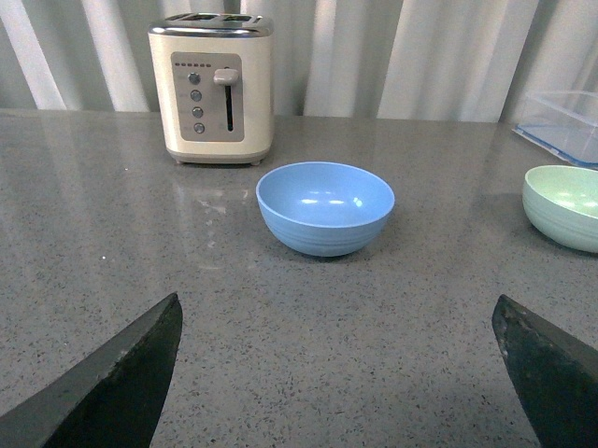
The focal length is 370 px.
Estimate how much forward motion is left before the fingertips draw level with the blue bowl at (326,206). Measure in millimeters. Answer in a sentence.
Along the gripper's pointing direction, the blue bowl lies ahead of the fingertips by 302 mm.
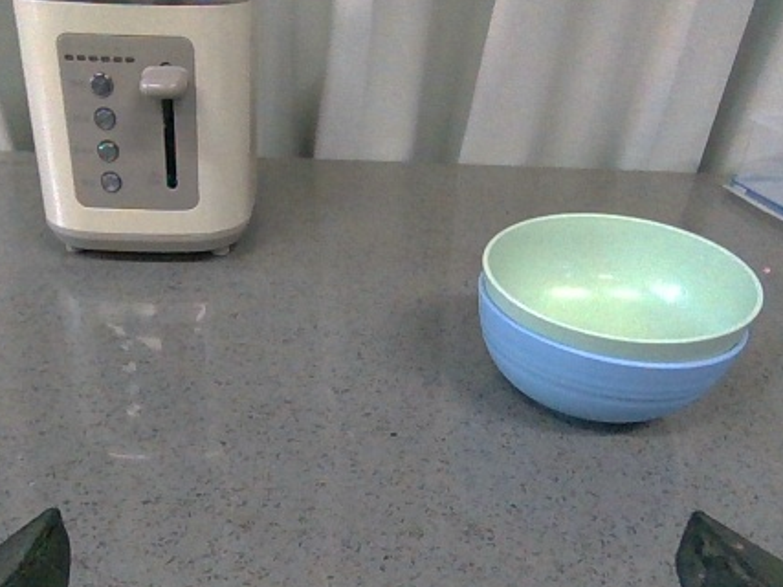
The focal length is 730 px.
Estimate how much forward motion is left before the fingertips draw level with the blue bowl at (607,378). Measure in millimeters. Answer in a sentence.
Along the gripper's pointing direction, the blue bowl at (607,378) lies ahead of the fingertips by 208 mm.
